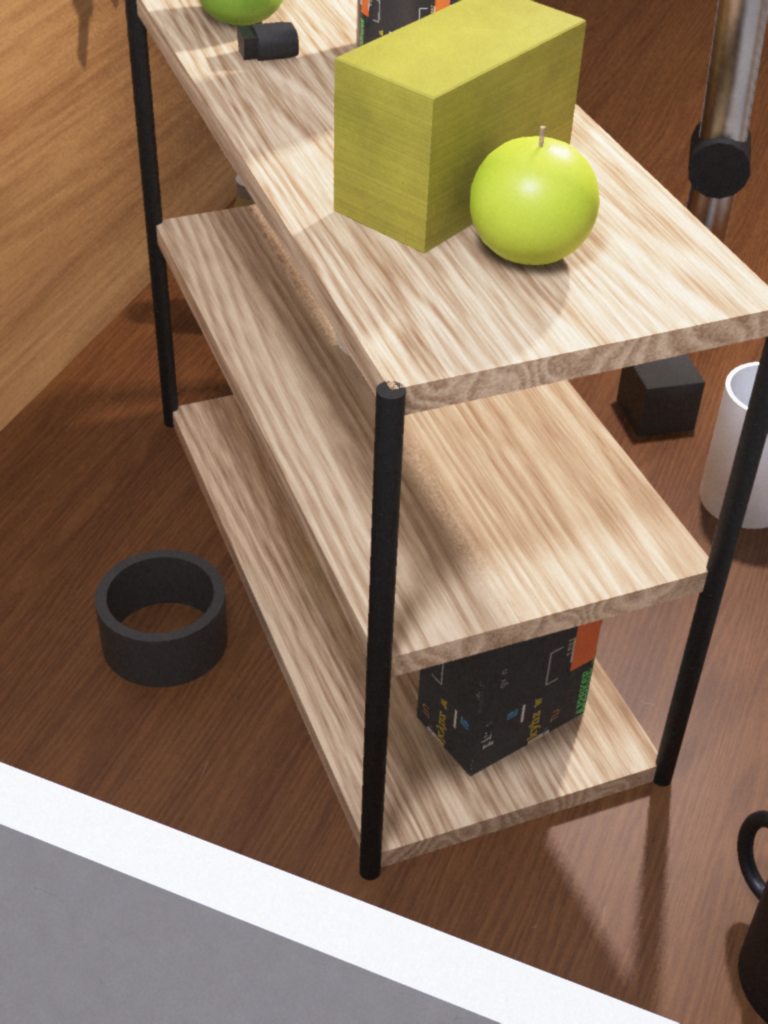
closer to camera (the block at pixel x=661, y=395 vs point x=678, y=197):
The block at pixel x=661, y=395.
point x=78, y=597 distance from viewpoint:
42 in.
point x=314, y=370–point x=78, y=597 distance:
11 in.
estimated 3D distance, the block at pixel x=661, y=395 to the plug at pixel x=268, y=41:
19 in.
